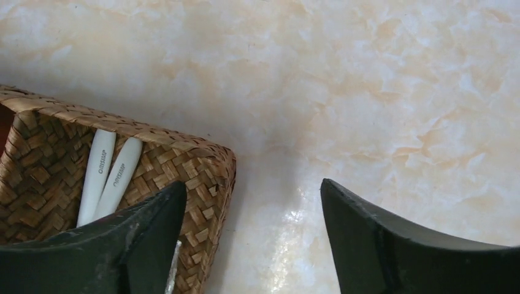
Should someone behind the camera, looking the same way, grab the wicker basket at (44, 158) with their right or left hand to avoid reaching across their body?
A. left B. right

A

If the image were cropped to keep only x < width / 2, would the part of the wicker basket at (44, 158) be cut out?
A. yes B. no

B

